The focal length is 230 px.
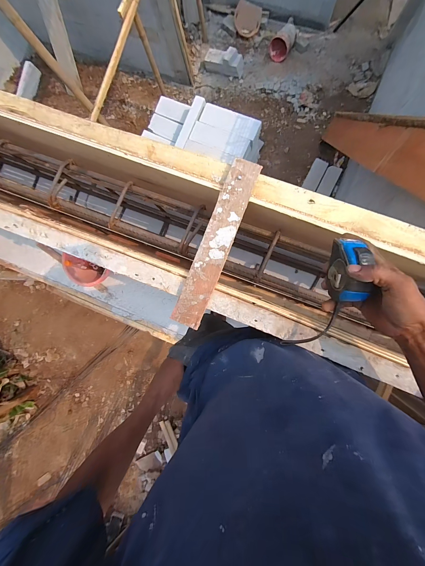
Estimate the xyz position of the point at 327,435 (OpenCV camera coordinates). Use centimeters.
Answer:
(10.5, 14.0, 21.4)

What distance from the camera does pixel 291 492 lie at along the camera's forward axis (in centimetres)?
18.2

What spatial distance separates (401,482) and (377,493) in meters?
0.026

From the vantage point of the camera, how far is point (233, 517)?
6.93 inches

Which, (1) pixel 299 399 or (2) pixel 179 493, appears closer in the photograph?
(2) pixel 179 493

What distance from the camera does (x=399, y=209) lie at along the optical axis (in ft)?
4.919

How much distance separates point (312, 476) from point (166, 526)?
127 mm

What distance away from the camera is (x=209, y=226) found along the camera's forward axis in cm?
39.6

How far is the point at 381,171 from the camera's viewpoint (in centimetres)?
152.3

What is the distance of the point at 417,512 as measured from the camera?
155mm

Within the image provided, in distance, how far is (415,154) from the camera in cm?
126.3

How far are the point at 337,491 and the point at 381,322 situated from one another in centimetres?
20.2

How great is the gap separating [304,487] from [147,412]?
1.043 feet

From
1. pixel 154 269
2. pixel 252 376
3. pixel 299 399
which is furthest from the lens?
pixel 154 269

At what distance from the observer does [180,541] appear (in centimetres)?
17.8

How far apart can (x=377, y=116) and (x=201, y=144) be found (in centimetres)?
143.2

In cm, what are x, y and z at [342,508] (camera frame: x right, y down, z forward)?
(9.1, 15.7, 16.3)

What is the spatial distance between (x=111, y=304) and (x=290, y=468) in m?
1.364

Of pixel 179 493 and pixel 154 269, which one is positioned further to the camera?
pixel 154 269

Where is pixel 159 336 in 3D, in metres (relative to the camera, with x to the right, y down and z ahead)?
(-0.306, 0.309, 1.360)

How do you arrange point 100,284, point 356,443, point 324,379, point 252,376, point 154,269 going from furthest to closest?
point 100,284
point 154,269
point 252,376
point 324,379
point 356,443

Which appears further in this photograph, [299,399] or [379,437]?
[299,399]

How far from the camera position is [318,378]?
29.0cm
